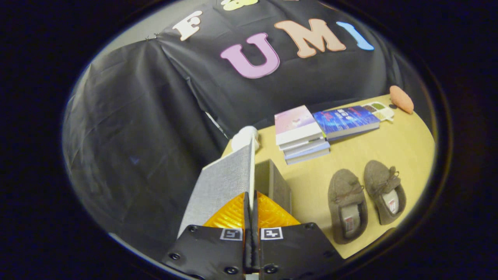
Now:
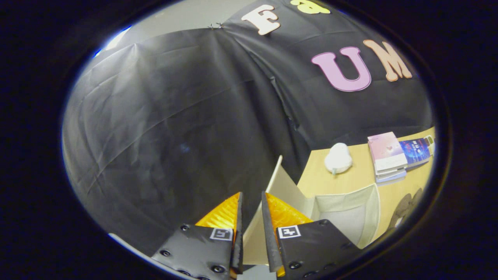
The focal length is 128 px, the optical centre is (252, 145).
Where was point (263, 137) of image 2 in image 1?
[173, 132]
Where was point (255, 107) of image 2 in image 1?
[165, 107]
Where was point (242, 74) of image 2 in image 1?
[158, 79]
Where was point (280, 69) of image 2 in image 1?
[193, 68]
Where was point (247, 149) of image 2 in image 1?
[157, 143]
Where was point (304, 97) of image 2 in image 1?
[214, 90]
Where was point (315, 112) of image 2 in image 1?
[226, 103]
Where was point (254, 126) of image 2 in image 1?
[163, 123]
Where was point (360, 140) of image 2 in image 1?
hidden
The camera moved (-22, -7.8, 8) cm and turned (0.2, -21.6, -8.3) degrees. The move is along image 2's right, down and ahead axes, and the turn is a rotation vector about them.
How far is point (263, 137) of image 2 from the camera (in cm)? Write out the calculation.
Match in image 1: (173, 132)
Lens distortion: too large to triangulate
Depth ≈ 63.3 cm
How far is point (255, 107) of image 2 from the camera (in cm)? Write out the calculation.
Match in image 1: (165, 107)
Lens distortion: too large to triangulate
Depth ≈ 62.3 cm
